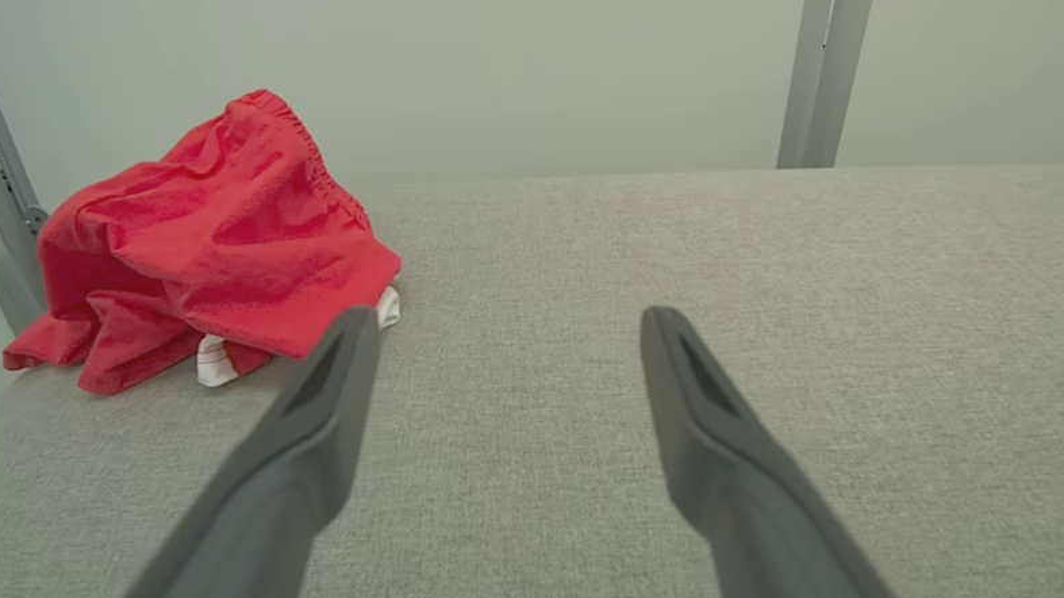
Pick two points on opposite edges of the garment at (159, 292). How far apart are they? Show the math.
True size ~ 19.8 cm
Edges: (36, 365), (340, 186)
Size in the image = sqrt((340 - 36)**2 + (365 - 186)**2) = 353 px
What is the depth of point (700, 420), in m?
0.08
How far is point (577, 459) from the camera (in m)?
0.26
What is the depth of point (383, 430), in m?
0.28
